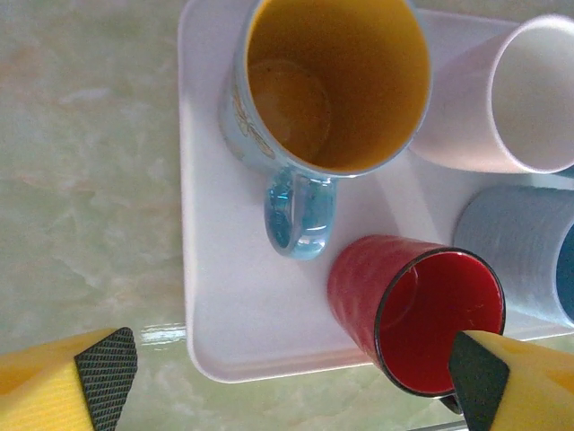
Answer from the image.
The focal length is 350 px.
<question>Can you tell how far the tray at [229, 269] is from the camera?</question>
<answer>around 25.2 cm</answer>
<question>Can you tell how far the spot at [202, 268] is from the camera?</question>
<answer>around 24.6 cm</answer>
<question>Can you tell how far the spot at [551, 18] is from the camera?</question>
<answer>around 17.8 cm</answer>
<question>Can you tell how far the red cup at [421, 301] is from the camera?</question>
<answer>around 27.1 cm</answer>
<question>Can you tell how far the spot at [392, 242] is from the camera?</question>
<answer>around 23.6 cm</answer>
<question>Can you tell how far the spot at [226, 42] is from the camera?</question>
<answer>around 23.6 cm</answer>
